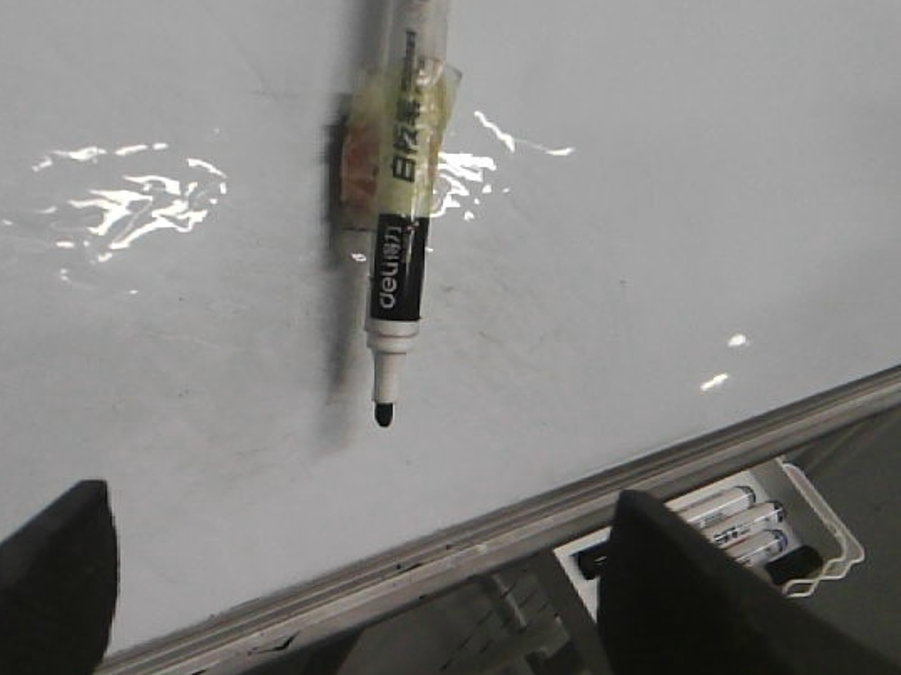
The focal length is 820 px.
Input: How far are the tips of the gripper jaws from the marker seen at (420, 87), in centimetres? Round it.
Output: 13
